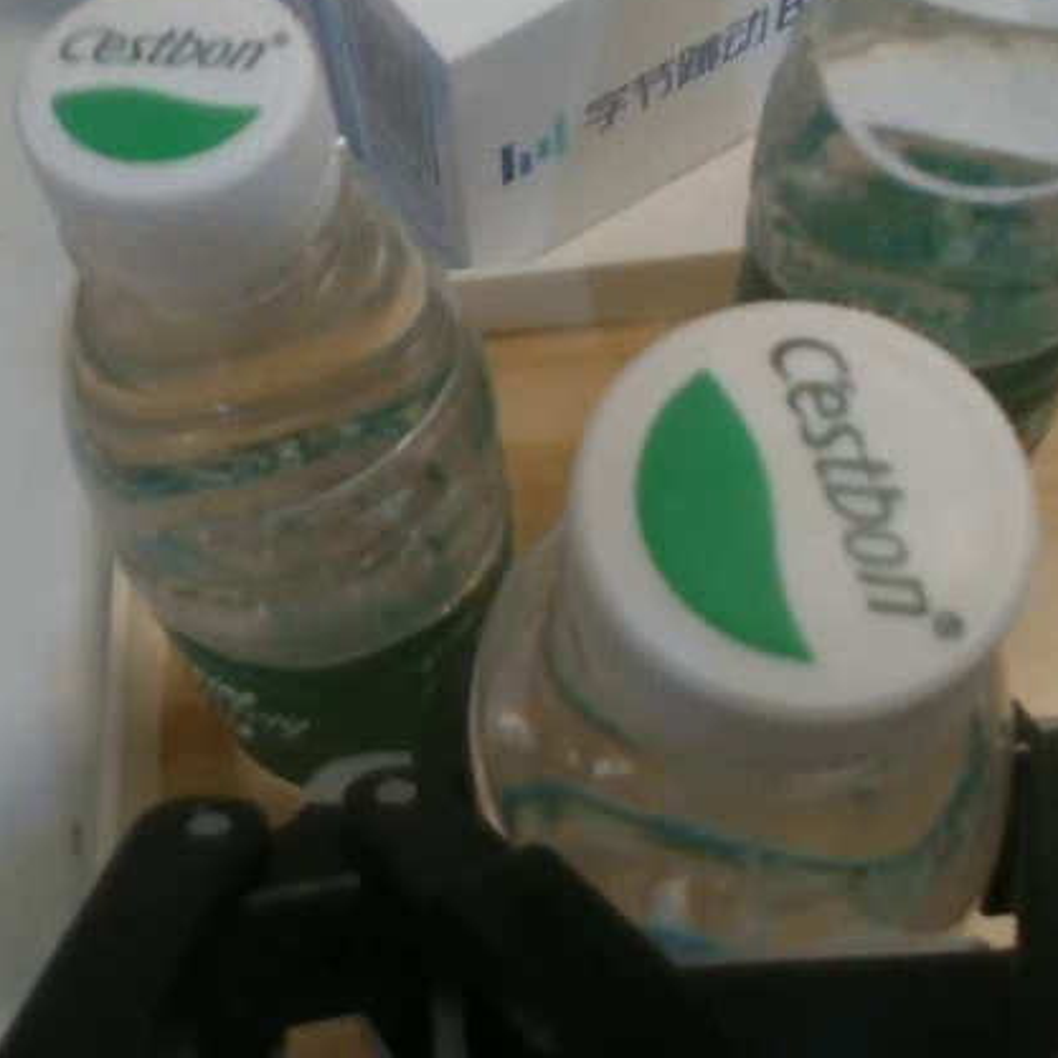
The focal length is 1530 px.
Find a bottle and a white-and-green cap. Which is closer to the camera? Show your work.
Bottle: pixel (282, 404), depth ≈ 18.2 cm
White-and-green cap: pixel (176, 107), depth ≈ 15.6 cm
Compare the depths: 15.6 < 18.2
Answer: white-and-green cap
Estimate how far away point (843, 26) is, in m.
0.211
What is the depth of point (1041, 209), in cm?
21.4
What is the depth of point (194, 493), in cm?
19.0
